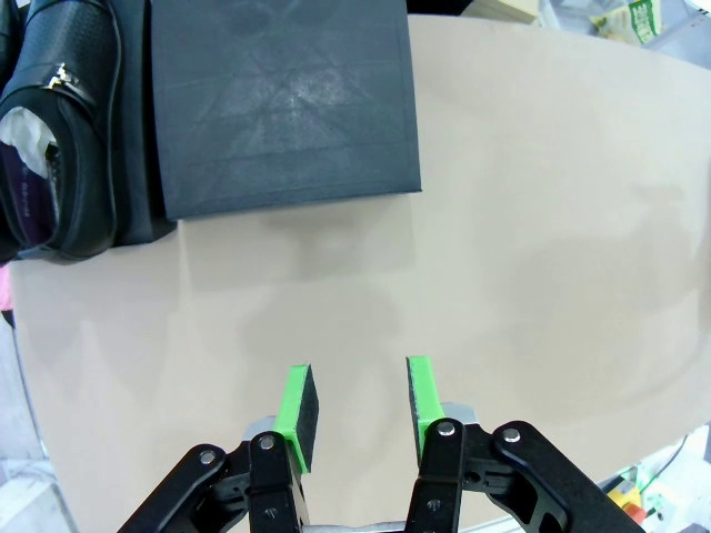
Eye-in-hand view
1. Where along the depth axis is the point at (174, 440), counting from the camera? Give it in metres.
Maybe 0.368 m.
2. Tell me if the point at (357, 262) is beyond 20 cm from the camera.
yes
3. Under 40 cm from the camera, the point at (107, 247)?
yes
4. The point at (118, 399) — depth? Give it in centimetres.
36.0 cm.
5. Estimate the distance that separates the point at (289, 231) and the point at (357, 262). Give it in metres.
0.071 m
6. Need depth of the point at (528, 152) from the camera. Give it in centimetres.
Somewhere near 40.3 cm.
